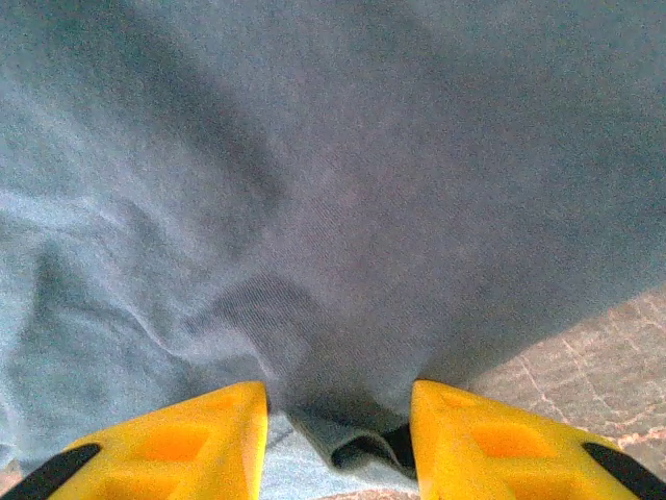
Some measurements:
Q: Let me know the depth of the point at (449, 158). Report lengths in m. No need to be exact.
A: 0.09 m
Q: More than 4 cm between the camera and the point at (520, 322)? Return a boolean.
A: true
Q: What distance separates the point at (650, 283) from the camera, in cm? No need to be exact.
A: 9 cm
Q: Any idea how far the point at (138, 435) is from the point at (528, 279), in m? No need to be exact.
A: 0.09 m
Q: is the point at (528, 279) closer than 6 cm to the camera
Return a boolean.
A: false
